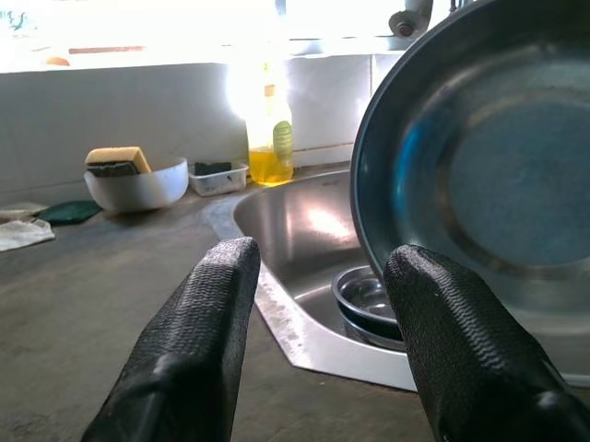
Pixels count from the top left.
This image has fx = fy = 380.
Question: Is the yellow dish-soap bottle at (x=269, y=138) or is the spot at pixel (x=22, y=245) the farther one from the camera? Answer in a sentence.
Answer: Between the yellow dish-soap bottle at (x=269, y=138) and the spot at pixel (x=22, y=245), the greater distance from the camera belongs to the yellow dish-soap bottle at (x=269, y=138).

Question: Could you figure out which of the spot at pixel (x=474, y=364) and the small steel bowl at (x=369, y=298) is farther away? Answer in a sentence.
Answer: For the spot at pixel (x=474, y=364) versus the small steel bowl at (x=369, y=298), the deeper object is the small steel bowl at (x=369, y=298).

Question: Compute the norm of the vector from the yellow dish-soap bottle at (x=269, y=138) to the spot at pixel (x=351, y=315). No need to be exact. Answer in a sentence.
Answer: The segment joining the yellow dish-soap bottle at (x=269, y=138) and the spot at pixel (x=351, y=315) has a length of 30 cm.

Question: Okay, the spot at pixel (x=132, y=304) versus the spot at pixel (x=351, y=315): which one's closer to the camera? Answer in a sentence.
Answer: Of the spot at pixel (x=132, y=304) and the spot at pixel (x=351, y=315), the camera is closer to the spot at pixel (x=132, y=304).

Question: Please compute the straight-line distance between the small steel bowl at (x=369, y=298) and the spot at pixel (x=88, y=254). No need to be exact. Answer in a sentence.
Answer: The distance of the small steel bowl at (x=369, y=298) from the spot at pixel (x=88, y=254) is about 34 cm.

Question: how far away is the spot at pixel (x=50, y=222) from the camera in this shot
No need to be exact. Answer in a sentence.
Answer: Relative to the camera, the spot at pixel (x=50, y=222) sits at a depth of 49 cm.

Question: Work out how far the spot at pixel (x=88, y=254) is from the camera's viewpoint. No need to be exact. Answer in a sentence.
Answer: Along the camera's viewing axis, the spot at pixel (x=88, y=254) is 39 cm out.

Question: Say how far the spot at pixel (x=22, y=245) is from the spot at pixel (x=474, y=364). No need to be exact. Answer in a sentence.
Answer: The distance from the spot at pixel (x=22, y=245) to the spot at pixel (x=474, y=364) is 50 cm.

